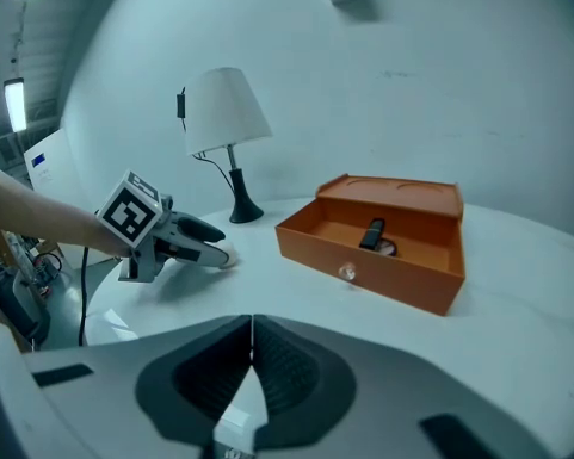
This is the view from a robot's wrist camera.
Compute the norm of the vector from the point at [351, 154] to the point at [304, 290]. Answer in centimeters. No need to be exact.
Approx. 40 centimeters.
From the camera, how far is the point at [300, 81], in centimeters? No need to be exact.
Approx. 41 centimeters.
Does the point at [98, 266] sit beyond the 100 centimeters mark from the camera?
Yes.
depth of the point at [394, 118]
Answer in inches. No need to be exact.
Approx. 15 inches.
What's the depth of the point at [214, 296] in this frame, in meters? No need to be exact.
Approx. 0.24 meters.
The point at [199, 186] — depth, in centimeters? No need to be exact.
Approx. 70 centimeters.
